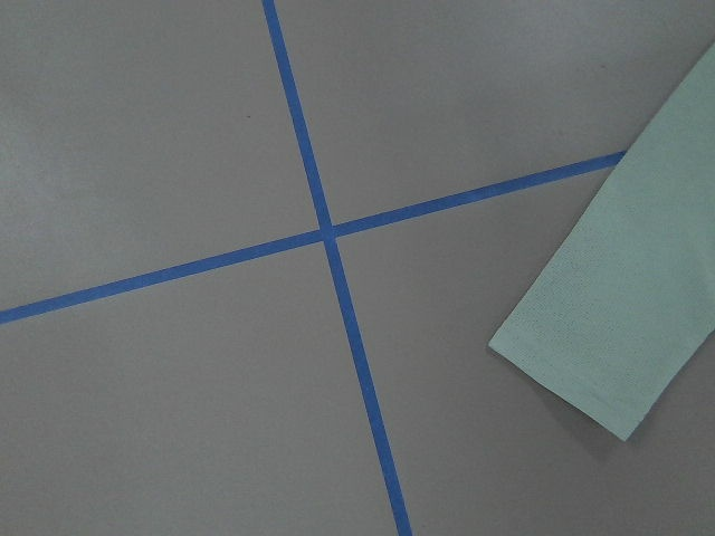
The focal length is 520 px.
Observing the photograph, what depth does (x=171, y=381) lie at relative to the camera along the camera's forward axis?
396 millimetres

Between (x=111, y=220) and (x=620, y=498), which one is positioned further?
(x=111, y=220)

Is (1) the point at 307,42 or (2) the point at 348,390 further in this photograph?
(1) the point at 307,42

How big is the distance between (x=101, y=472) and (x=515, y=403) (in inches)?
12.34

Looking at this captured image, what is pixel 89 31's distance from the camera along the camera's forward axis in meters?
0.443

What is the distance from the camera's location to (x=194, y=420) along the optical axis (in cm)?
39.1

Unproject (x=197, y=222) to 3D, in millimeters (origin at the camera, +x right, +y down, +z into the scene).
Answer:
(-128, -39, 415)

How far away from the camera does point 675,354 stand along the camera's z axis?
1.285 feet

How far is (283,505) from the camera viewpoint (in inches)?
14.99

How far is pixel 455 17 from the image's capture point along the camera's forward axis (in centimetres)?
44.1

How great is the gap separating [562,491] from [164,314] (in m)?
0.327

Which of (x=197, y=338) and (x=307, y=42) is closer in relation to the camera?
(x=197, y=338)

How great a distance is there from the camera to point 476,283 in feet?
1.327

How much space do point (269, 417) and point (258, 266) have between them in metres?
0.116

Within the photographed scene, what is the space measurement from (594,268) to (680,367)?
97 millimetres

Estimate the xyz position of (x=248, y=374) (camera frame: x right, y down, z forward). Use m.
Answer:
(-0.083, 0.079, 0.396)

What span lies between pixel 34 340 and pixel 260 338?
177mm

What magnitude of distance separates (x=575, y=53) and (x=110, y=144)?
0.394 metres

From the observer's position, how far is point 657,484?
37.9 centimetres

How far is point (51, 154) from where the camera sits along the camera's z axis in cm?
42.6

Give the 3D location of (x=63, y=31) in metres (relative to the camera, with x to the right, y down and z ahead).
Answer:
(-0.253, -0.205, 0.443)
